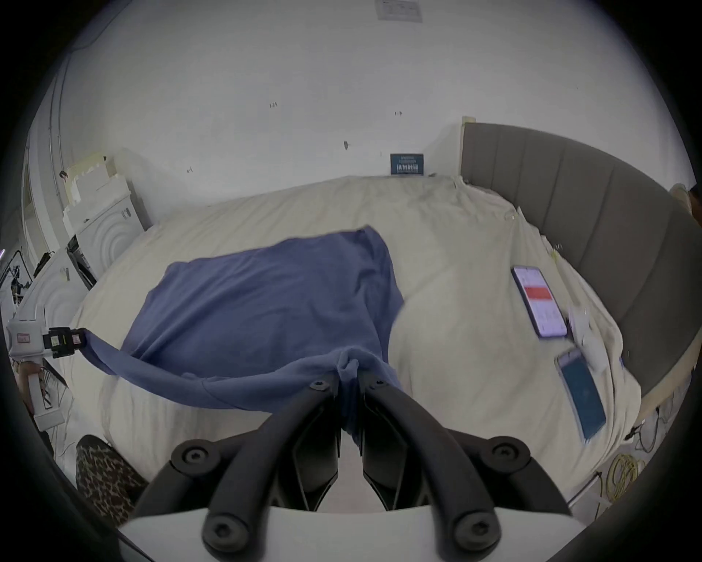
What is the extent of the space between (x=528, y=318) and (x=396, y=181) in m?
0.773

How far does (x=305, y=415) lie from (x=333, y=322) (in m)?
0.240

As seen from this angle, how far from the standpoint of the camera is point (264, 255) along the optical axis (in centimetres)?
45.2

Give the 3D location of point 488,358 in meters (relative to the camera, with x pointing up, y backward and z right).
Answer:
(-0.105, -0.232, 0.188)

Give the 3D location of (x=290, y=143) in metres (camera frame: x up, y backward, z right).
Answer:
(0.703, -0.883, -0.312)

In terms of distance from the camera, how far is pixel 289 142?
879mm

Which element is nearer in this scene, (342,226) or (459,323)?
(459,323)

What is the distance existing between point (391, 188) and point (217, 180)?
101.0 cm

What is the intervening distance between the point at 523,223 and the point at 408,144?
726 millimetres

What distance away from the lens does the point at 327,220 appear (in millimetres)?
572

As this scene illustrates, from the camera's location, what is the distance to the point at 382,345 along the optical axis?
0.896ft

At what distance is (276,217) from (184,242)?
15.44 inches

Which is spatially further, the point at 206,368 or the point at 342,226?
the point at 342,226

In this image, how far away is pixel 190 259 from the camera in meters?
0.505

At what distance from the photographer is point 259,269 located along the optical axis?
0.418 metres

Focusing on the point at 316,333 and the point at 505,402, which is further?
the point at 316,333

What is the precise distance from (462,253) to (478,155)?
23.85 inches

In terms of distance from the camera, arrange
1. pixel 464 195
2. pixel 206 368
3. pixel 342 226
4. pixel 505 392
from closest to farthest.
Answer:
pixel 505 392, pixel 206 368, pixel 342 226, pixel 464 195

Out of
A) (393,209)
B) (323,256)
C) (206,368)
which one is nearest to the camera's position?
(206,368)

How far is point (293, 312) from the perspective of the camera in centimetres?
32.8

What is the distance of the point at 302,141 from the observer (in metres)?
0.877

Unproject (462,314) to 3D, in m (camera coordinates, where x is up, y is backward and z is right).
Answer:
(-0.051, -0.290, 0.172)

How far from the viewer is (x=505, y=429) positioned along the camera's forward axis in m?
0.160
